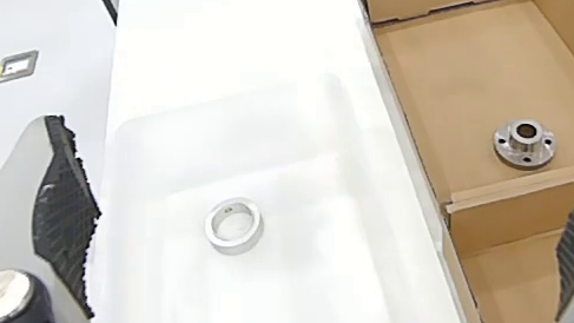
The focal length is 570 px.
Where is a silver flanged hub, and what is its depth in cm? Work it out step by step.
Position in the image: (525, 145)
Opposite edges: (494, 143), (555, 143)
Size in pixels = 555 - 494 = 61 px
True size ≈ 5.7 cm
Depth = focal length * true size / size in pixels = 570 * 5.7 / 61 = 53.3 cm
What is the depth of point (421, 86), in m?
0.60
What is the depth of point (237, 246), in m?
0.48
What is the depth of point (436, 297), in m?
0.44
